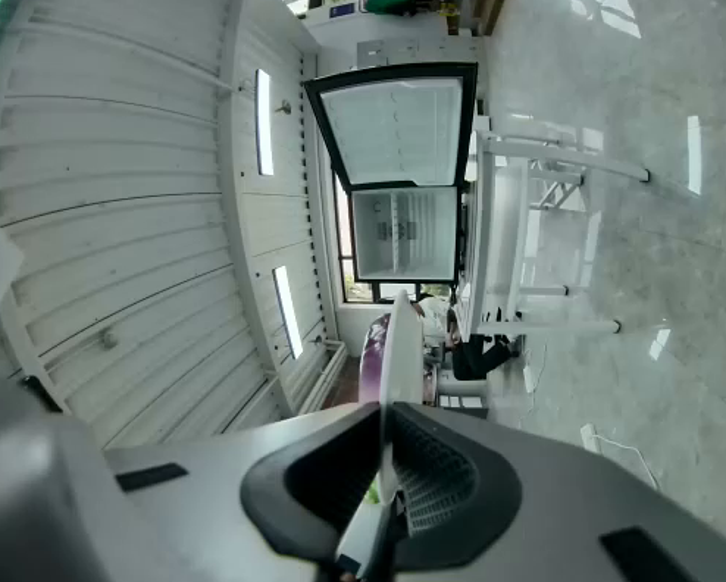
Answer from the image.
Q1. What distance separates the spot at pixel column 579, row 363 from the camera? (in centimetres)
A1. 90.6 centimetres

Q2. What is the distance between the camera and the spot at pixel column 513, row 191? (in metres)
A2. 0.765 metres

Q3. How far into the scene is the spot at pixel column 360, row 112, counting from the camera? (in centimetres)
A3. 56.1 centimetres

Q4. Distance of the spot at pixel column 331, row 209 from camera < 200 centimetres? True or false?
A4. false

